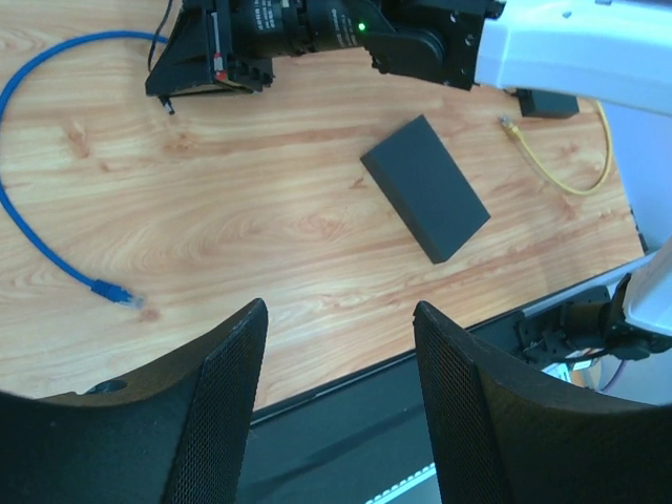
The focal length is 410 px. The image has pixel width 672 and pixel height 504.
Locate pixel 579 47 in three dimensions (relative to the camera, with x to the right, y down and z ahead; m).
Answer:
(0.135, -0.119, 0.231)

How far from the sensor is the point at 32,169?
0.349 m

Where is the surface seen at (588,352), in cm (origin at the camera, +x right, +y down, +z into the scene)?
(34.2, 13.5, 56.5)

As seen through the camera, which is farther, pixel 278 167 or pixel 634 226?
pixel 634 226

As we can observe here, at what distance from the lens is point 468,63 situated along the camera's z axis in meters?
0.262

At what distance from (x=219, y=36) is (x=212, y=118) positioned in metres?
0.128

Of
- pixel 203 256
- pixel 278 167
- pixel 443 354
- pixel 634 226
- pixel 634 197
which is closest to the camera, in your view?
pixel 443 354

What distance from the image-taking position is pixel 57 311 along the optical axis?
341 mm

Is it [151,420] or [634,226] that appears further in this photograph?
[634,226]

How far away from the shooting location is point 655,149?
0.697 m

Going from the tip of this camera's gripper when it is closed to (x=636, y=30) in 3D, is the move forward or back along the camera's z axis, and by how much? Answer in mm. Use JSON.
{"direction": "forward", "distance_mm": 67}

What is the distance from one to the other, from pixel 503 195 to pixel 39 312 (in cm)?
54.9

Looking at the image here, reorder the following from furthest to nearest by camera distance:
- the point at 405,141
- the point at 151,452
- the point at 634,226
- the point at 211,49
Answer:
the point at 634,226, the point at 405,141, the point at 211,49, the point at 151,452

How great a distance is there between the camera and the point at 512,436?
0.064m

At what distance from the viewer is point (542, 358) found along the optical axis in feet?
1.770

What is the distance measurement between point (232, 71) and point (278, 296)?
214mm

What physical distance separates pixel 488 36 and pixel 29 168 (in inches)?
14.84

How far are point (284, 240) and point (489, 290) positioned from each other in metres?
0.283

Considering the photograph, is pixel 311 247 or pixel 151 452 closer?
pixel 151 452

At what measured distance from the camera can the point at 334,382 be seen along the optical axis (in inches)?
17.00

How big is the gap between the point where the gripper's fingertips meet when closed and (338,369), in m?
0.304

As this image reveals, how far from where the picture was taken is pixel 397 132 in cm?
48.2

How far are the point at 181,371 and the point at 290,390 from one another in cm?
34.7

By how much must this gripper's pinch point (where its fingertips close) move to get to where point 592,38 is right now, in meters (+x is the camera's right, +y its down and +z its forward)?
(0.140, -0.141, 0.076)

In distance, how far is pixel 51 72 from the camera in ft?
1.202

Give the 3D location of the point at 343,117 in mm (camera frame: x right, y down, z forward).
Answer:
(1, -164, 486)

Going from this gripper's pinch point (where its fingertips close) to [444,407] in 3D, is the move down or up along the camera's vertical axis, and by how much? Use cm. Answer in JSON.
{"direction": "down", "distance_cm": 1.9}
